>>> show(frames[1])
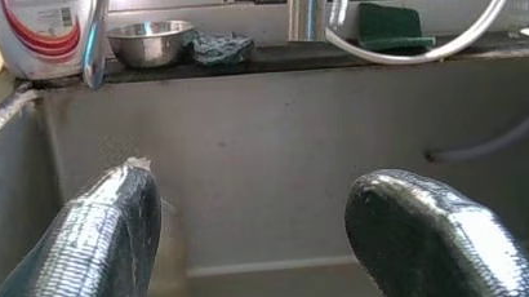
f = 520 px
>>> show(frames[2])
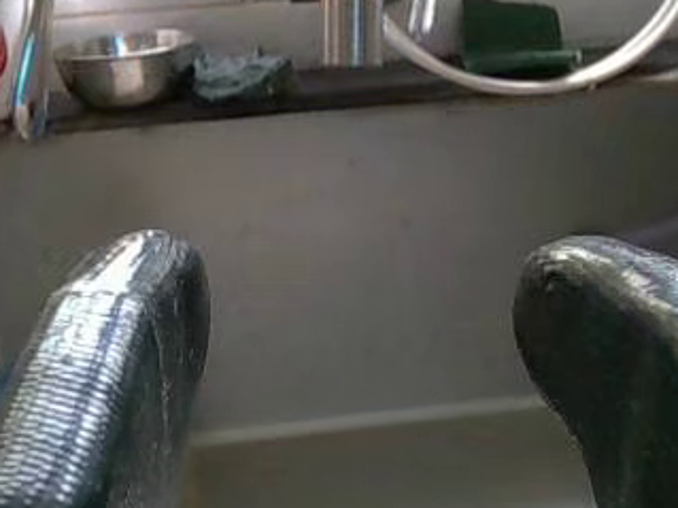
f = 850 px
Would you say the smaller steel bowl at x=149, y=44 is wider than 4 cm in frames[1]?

Yes.

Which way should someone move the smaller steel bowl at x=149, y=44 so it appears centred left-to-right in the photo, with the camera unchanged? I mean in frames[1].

Right.

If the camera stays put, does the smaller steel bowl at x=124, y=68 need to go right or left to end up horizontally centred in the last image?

Right.

